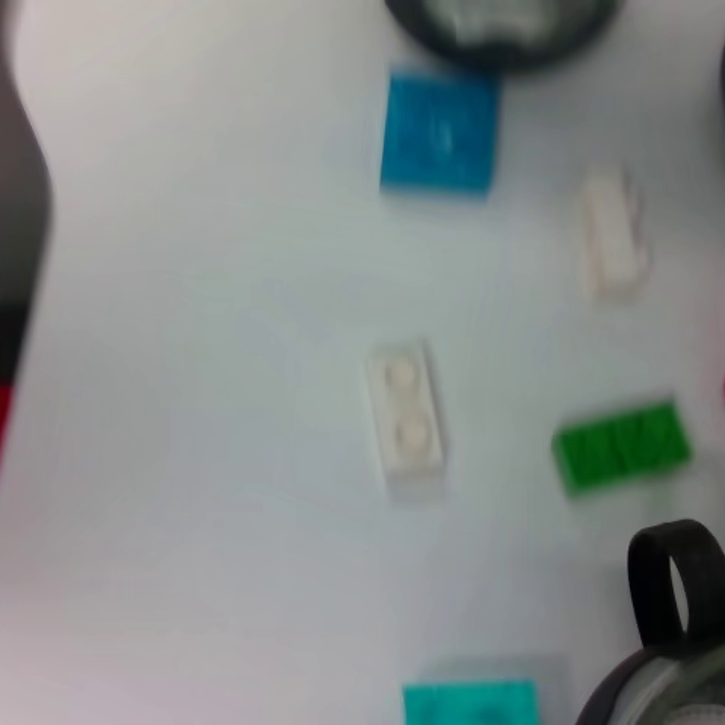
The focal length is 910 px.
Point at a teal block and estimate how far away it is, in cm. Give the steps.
Pixel: (458, 703)
Endpoints: (404, 703), (535, 703)
Span in pixels = 535 - 404 = 131 px
True span ≈ 3.2 cm
Distance from the camera = focal length · true span / span in pixels = 910 · 3.2 / 131 = 22.2 cm
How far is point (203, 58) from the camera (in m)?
0.273
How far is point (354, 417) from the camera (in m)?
0.248
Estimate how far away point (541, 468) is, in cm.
24.5
